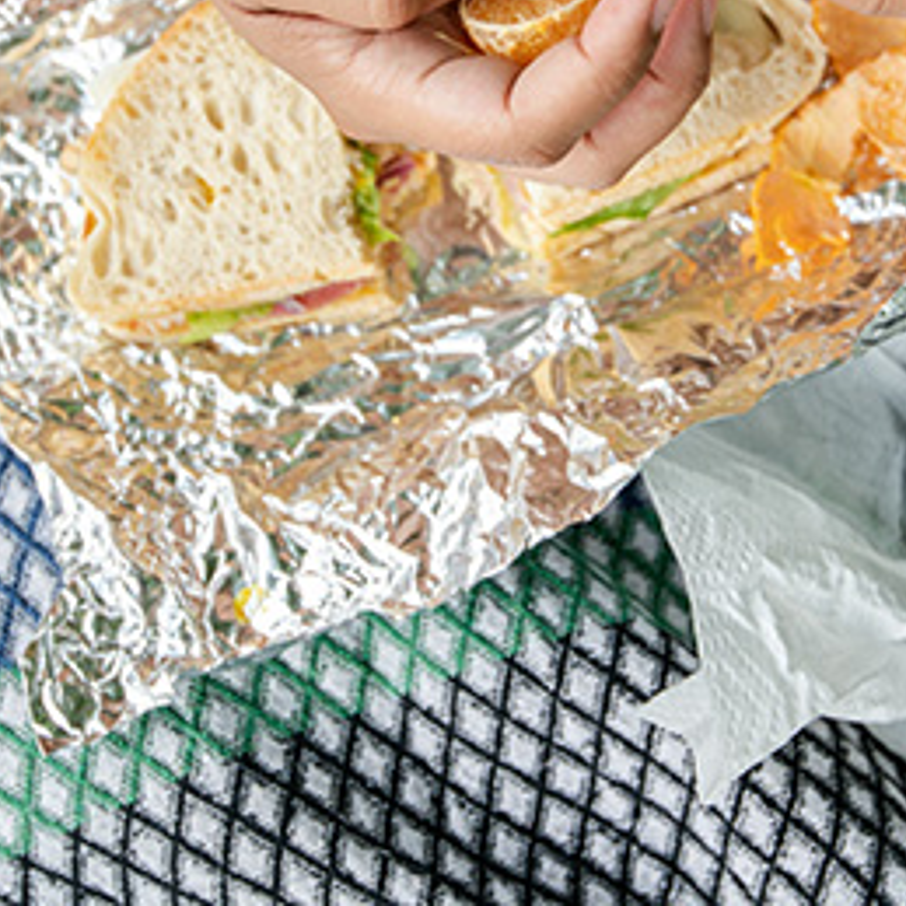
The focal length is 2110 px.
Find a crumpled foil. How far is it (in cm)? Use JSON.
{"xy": [477, 334], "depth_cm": 61.9}
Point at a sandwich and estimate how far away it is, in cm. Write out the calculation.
Pixel: (697, 141)
Endpoints: (522, 250), (809, 19)
Apparent size = √((809 − 522)² + (250 − 19)²) = 368 px
Physical size ≈ 10.8 cm
Depth = focal length × physical size / apparent size = 2110 × 10.8 / 368 = 61.9 cm
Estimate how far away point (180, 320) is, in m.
0.613
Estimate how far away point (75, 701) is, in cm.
56.4
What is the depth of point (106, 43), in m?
0.652
